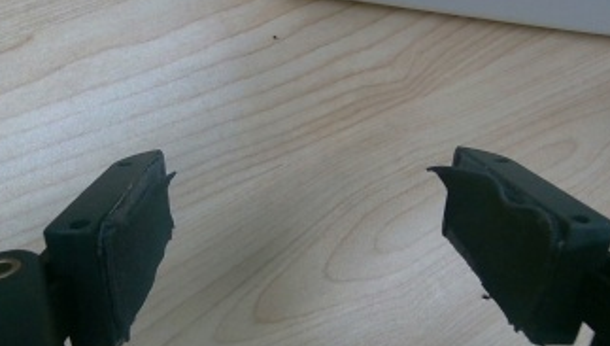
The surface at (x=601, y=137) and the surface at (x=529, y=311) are 15.2 cm apart.
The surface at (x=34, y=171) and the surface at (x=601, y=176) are 23.4 cm apart.
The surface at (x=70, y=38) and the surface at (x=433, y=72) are 15.1 cm apart.
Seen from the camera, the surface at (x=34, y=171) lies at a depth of 14.2 cm.
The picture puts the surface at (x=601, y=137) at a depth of 19.4 cm.
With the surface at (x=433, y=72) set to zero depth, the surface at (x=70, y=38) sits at -2.9 cm.
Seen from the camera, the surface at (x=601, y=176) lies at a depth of 18.9 cm.
